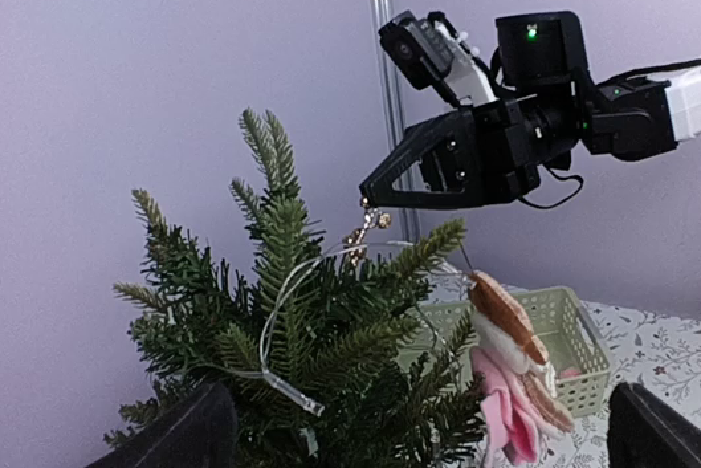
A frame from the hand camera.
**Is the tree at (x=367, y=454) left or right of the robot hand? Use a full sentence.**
In this image, the tree at (x=367, y=454) sits on the gripper's left.

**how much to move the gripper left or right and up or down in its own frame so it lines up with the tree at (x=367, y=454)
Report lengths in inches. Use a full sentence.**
In the gripper's frame, pointing the fingers straight at the tree at (x=367, y=454) calls for a shift of 1.0 inches to the left and 4.3 inches down.

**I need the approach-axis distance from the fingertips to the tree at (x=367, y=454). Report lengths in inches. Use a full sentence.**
For the fingertips to be even with the tree at (x=367, y=454), the arm must advance 2.1 inches.

